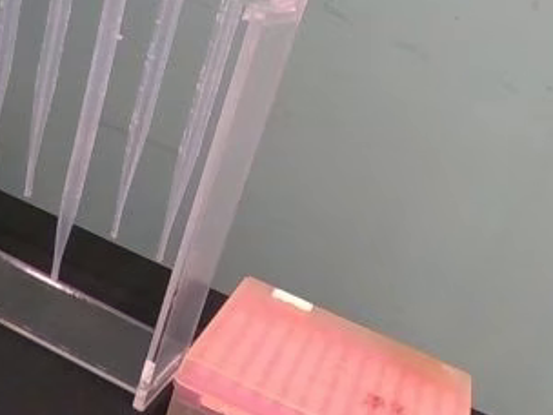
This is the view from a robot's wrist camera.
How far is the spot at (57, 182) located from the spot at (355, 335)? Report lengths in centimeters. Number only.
55.0

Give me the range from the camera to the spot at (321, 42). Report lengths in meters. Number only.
0.663

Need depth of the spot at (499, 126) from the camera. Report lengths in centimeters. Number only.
64.1

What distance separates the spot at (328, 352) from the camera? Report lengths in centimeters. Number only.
30.3

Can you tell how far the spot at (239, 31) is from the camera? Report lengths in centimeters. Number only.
27.6

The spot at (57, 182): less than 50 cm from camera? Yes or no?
No.

